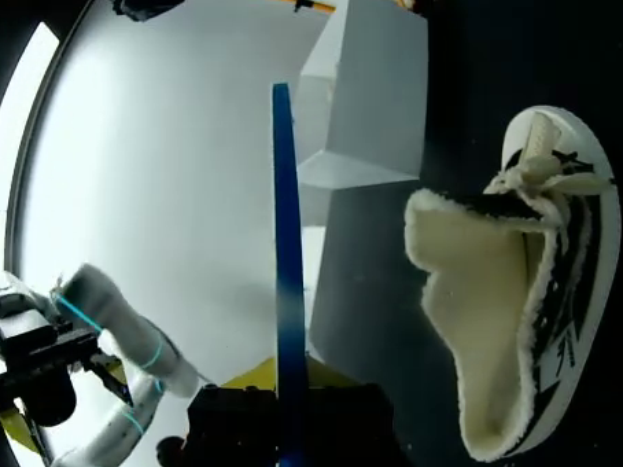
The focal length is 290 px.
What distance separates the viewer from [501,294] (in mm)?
166

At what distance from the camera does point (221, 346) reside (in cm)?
155.2

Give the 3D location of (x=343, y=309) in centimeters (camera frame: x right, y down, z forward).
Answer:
(6.5, 15.0, 56.0)

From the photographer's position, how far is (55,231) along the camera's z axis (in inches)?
49.61

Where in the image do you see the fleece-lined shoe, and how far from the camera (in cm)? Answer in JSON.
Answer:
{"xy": [539, 301], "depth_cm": 10.0}

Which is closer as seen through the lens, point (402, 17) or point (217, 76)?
point (402, 17)

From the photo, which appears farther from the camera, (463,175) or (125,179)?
(125,179)

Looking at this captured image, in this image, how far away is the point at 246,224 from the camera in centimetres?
156.2

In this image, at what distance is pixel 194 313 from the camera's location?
4.937 ft

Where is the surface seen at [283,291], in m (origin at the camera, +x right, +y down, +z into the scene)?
(-0.009, 0.018, 0.088)

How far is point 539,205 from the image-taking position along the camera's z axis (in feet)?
0.375

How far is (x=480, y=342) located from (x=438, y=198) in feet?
0.371

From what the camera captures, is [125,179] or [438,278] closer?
[438,278]

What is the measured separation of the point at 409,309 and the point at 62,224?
1874 mm

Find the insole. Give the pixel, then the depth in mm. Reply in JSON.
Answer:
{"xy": [283, 272], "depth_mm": 90}

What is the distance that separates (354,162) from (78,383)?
6.734ft

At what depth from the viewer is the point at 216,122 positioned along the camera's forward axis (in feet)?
4.896

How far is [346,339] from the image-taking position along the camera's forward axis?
515 millimetres

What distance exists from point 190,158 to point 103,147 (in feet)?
1.867
